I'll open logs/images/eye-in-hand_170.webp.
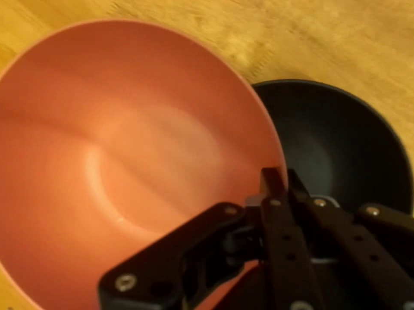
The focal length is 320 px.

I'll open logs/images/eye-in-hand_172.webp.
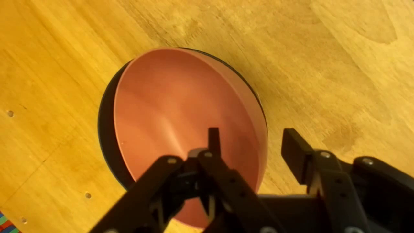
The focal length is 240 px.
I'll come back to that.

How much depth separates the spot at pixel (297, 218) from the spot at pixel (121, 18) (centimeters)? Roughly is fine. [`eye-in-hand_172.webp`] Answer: 20 centimetres
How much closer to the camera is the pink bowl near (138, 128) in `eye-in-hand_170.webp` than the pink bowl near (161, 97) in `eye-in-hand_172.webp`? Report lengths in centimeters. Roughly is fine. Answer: 5 centimetres
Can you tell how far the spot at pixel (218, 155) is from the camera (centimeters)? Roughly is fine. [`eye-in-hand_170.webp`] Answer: 22 centimetres
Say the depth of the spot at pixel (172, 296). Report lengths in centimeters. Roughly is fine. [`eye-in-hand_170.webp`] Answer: 9 centimetres
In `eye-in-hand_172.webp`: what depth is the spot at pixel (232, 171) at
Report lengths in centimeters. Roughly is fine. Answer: 10 centimetres
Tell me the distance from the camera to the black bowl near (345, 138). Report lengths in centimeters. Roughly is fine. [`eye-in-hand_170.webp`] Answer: 25 centimetres
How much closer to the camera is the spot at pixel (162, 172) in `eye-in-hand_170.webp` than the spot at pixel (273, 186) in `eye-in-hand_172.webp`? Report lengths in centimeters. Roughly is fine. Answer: 7 centimetres
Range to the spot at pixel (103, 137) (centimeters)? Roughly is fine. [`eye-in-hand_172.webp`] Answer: 25 centimetres
